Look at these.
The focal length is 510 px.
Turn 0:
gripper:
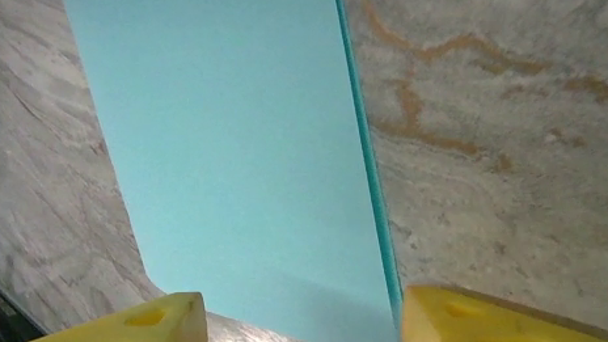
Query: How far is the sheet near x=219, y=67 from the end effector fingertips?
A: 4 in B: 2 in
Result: B: 2 in
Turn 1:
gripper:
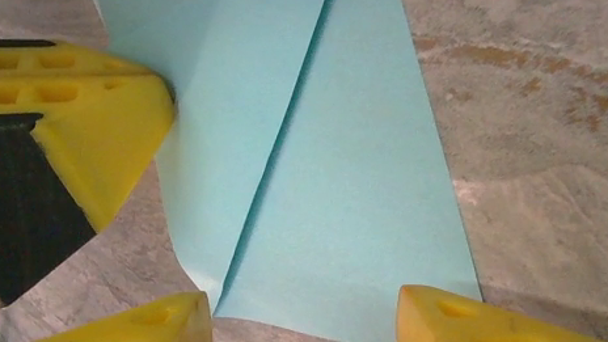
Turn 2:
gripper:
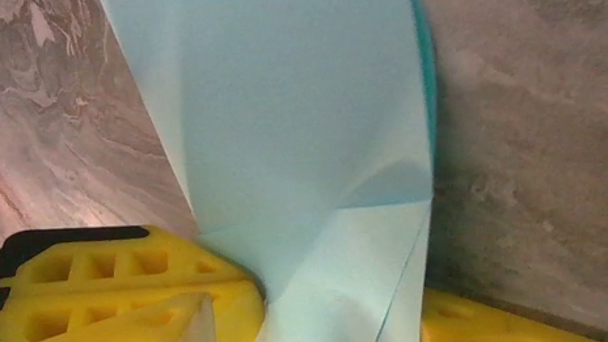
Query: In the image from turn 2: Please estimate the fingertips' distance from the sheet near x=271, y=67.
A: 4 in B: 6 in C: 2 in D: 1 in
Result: C: 2 in
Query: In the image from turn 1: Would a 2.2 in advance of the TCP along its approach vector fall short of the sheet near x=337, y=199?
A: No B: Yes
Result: A: No
